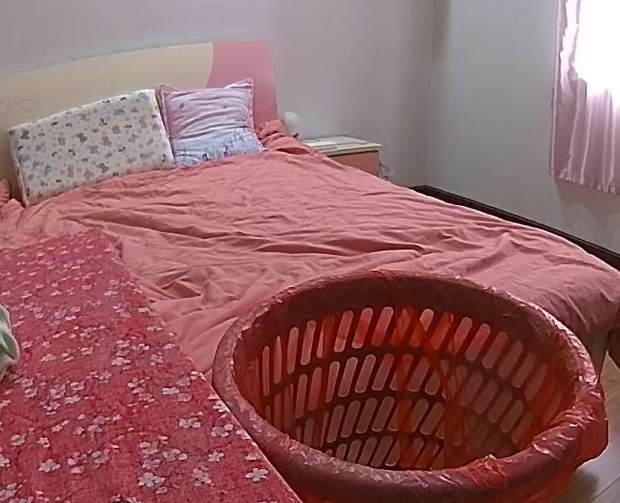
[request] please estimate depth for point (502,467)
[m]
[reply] approximately 0.260 meters
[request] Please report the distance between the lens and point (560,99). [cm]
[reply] approximately 244.7 centimeters
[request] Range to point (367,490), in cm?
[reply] approximately 25.7 centimeters
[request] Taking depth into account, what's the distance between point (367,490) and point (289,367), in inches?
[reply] approximately 8.8 inches
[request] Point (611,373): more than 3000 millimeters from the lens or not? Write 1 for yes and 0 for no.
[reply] 0
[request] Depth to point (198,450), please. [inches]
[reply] approximately 11.0 inches
